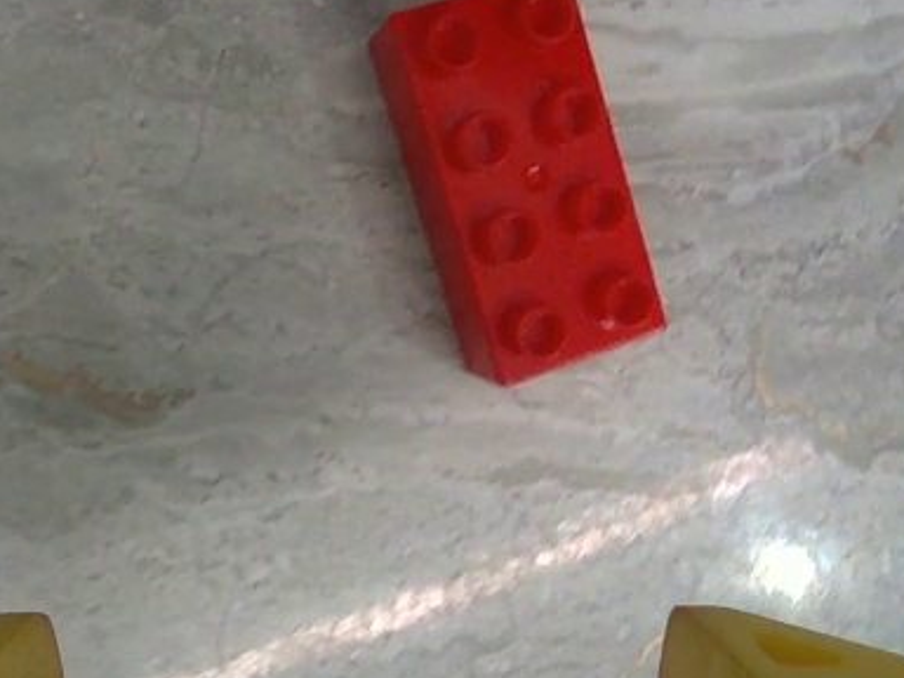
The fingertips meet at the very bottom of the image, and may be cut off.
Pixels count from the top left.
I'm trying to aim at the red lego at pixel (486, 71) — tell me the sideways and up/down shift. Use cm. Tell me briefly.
2.1 centimetres right and 4.2 centimetres up, then it's aligned.
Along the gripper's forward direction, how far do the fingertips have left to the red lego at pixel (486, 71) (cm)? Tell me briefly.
About 8.4 centimetres.
